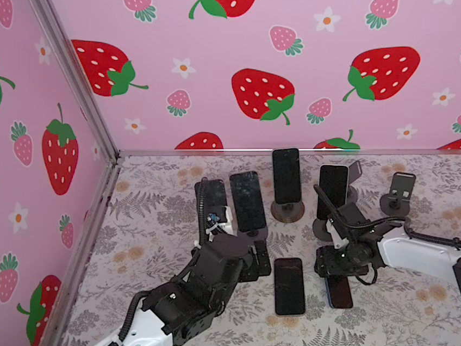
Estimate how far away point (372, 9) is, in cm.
93.5
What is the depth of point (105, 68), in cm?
104.6
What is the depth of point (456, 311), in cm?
91.7
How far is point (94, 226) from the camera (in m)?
1.094
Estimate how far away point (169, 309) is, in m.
0.551
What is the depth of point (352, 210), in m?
0.795
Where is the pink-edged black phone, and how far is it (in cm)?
(290, 291), 93.6 cm
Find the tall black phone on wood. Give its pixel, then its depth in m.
(287, 180), 1.008 m
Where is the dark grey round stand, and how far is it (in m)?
(396, 202), 1.095 m
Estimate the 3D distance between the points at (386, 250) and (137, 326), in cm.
41.1
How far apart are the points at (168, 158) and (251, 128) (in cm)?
27.4
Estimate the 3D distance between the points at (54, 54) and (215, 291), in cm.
76.3
